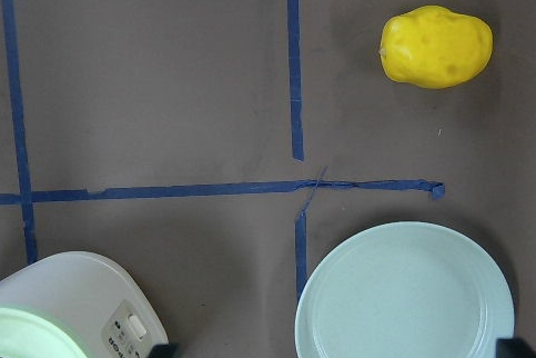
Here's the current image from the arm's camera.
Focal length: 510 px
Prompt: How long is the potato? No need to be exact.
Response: Approx. 0.09 m.

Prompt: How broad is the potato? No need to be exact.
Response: Approx. 0.06 m.

